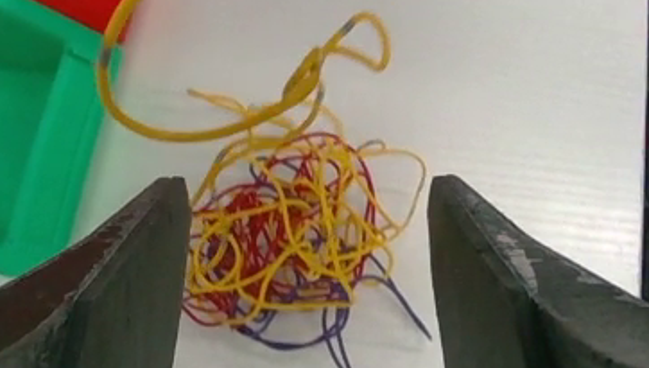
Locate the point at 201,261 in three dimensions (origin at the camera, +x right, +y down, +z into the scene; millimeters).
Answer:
(-55, 34, 352)

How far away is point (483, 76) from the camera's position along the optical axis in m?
0.397

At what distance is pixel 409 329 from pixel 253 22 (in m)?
0.178

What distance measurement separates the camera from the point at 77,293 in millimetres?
91

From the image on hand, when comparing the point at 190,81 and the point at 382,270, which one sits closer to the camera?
the point at 382,270

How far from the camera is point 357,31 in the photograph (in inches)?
16.05

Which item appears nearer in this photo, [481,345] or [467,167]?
[481,345]

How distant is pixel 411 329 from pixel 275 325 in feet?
0.206

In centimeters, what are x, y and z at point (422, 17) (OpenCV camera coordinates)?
(5.2, -8.9, 40.8)

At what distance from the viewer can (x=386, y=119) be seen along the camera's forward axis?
1.291ft

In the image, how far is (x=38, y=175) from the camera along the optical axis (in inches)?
13.70

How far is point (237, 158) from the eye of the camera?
1.282 ft

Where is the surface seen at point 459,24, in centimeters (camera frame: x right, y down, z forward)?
(7.2, -8.5, 40.5)

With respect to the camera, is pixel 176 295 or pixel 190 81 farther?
pixel 190 81

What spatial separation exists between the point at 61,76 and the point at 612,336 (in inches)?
12.92

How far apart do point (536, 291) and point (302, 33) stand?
334mm

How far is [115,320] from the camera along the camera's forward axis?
0.094 m

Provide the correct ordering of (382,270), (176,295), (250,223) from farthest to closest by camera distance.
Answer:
(382,270) → (250,223) → (176,295)

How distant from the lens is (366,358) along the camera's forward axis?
0.364 meters

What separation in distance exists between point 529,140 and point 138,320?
311mm

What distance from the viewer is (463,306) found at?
0.376 ft

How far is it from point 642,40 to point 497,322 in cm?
34.8

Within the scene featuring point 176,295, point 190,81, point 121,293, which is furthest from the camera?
point 190,81
